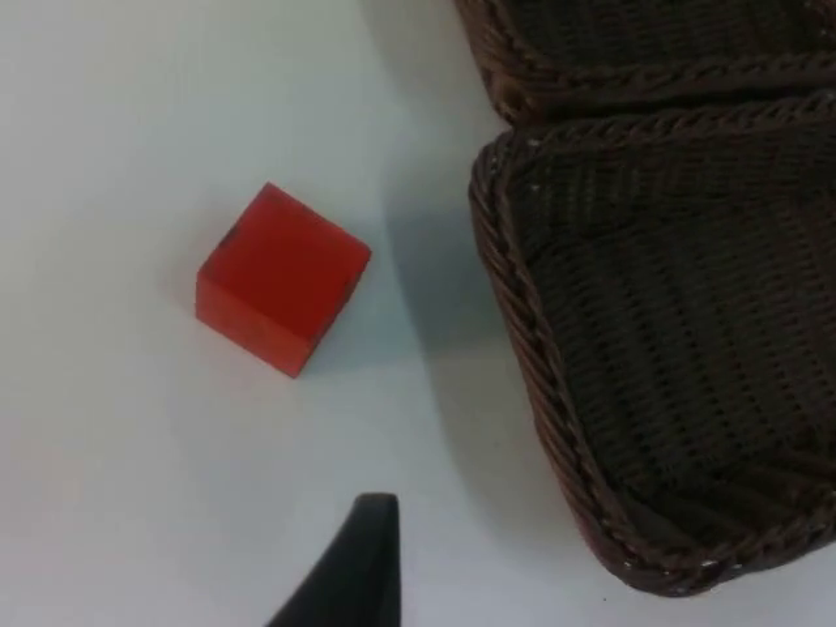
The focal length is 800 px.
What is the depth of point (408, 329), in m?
0.36
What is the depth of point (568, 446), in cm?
29.6
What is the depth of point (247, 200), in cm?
36.4
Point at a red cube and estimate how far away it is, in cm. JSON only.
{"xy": [285, 268], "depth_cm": 30.4}
